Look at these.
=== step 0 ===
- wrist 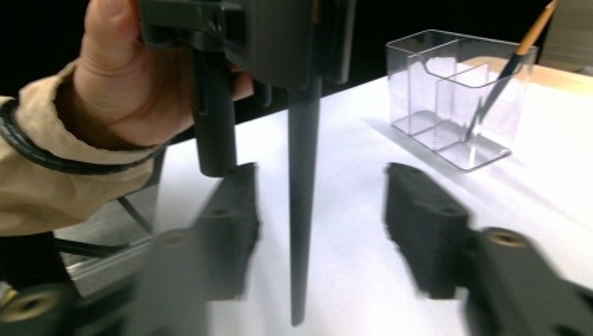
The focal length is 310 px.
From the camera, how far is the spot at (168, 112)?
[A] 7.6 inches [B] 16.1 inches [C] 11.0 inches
A

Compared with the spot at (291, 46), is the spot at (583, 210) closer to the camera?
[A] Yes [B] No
B

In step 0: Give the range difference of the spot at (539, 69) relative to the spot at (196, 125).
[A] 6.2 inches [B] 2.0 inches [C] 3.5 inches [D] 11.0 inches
D

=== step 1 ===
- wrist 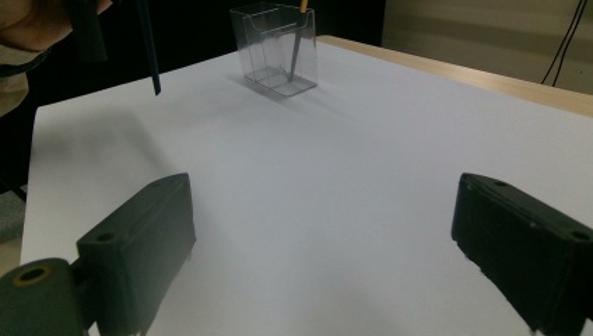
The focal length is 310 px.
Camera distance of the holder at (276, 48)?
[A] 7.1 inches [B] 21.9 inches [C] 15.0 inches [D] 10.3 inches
C

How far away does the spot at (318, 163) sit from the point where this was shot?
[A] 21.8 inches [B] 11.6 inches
B

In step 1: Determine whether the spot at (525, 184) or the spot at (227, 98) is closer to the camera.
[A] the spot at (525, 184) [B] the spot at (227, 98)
A

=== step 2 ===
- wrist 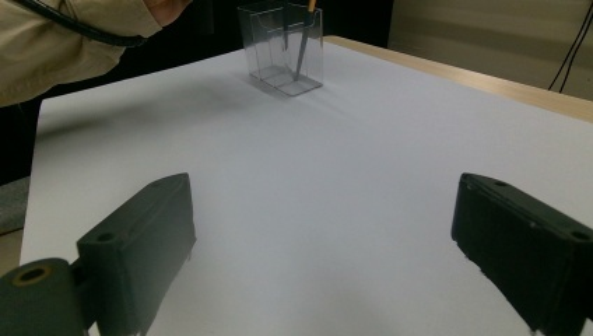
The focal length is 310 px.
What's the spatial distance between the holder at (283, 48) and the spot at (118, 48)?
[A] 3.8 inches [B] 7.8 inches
B

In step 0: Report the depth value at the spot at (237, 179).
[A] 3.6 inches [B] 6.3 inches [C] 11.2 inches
A

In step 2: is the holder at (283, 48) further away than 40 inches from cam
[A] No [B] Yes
A

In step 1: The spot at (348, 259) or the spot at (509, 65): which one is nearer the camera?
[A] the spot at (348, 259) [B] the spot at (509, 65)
A

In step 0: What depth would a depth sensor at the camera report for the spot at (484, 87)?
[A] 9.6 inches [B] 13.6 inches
A

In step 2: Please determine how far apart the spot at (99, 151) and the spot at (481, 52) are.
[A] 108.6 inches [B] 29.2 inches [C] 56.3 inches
C

